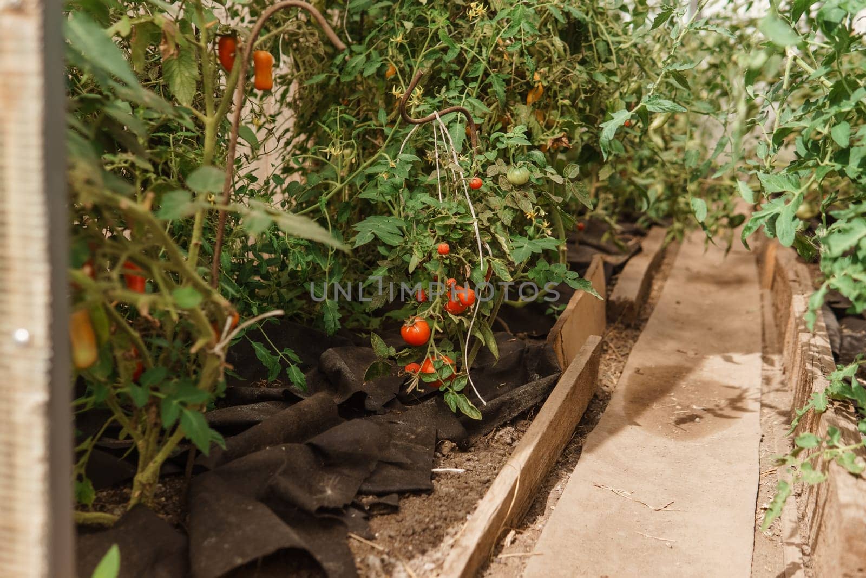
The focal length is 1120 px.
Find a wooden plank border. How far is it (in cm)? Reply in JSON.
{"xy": [580, 317], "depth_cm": 227.9}
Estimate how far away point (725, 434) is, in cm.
204.7
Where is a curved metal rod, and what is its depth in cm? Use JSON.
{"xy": [440, 112], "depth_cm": 173.9}
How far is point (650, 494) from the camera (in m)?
1.834
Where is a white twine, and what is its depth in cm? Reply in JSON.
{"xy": [480, 251], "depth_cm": 168.0}
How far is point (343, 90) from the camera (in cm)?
219.7
